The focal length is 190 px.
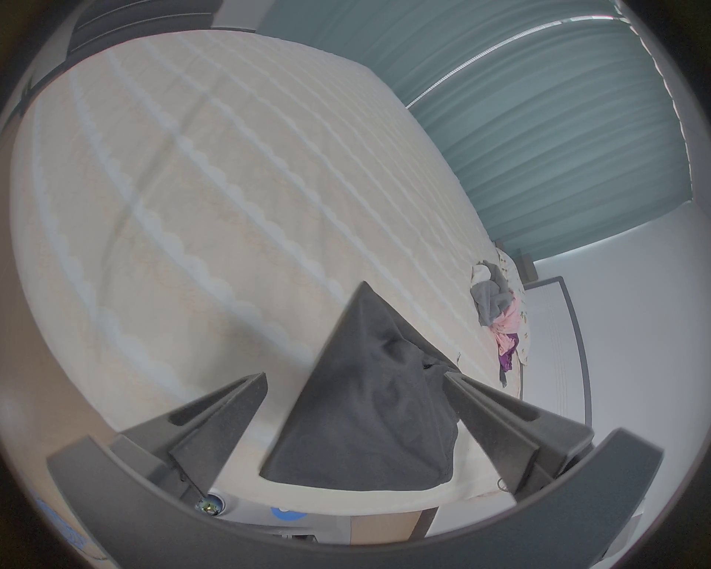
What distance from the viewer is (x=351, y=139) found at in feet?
1.039

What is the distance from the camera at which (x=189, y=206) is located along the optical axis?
0.126 m

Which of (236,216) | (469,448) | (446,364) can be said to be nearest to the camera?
(236,216)

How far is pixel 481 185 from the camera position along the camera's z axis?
122.0cm

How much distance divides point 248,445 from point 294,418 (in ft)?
0.145

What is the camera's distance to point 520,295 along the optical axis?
3.142 feet

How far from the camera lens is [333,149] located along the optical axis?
0.889ft

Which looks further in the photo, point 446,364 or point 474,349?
point 474,349

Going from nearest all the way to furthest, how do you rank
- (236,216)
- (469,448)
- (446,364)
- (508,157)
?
(236,216) → (446,364) → (469,448) → (508,157)

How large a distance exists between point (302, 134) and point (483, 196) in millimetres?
1595

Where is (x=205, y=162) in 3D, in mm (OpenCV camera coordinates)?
(-149, -122, 140)

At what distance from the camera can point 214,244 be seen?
13.7 centimetres

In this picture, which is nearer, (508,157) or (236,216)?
(236,216)

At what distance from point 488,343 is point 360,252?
0.572m

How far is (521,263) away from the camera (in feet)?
4.539

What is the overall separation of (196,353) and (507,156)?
5.801ft

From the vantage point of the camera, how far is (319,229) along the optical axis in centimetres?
21.4

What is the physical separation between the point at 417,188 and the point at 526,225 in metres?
1.549

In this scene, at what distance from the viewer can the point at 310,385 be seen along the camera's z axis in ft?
0.504

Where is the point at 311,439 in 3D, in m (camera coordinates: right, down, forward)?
(-0.037, 0.131, 0.133)

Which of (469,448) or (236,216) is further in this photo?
(469,448)

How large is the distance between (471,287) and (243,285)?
0.588 meters

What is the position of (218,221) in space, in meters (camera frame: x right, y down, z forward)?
(-0.121, -0.056, 0.142)
